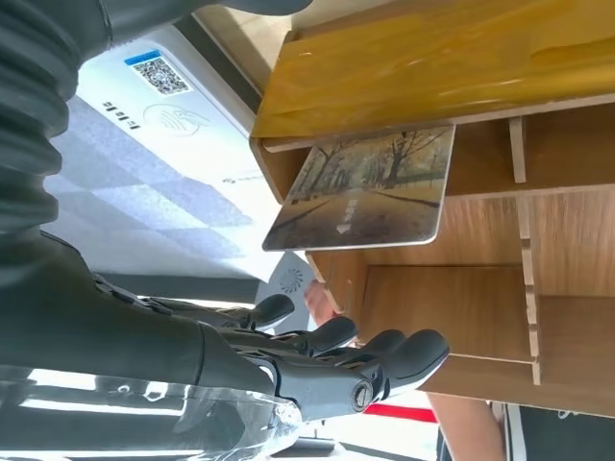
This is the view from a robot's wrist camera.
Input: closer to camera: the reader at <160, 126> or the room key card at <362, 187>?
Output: The room key card.
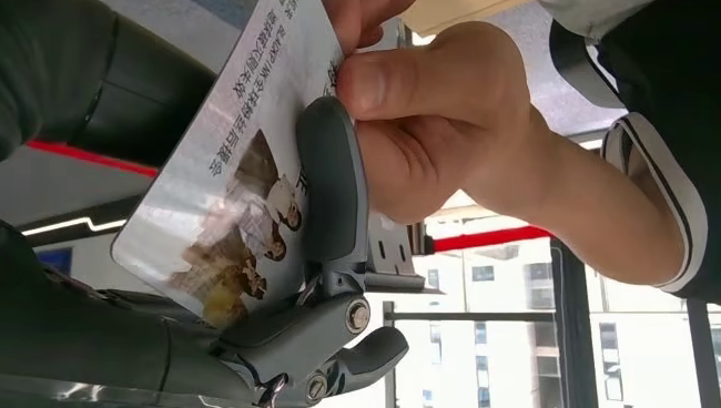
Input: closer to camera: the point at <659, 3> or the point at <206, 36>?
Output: The point at <659, 3>.
